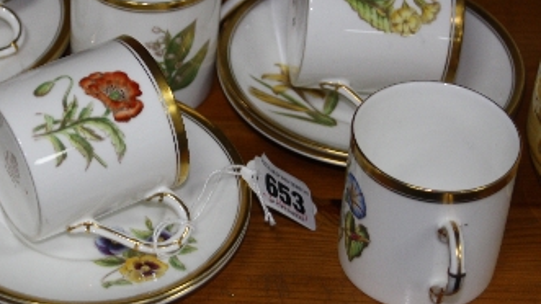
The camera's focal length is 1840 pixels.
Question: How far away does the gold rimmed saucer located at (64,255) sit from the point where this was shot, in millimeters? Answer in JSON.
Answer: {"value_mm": 654}

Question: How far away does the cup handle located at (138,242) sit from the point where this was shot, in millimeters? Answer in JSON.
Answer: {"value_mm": 649}

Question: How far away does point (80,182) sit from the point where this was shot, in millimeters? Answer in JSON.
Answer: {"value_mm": 634}

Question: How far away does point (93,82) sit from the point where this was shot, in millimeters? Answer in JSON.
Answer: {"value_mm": 645}

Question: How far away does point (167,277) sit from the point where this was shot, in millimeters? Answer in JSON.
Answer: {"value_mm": 642}

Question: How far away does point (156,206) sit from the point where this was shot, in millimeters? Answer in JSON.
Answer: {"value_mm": 679}

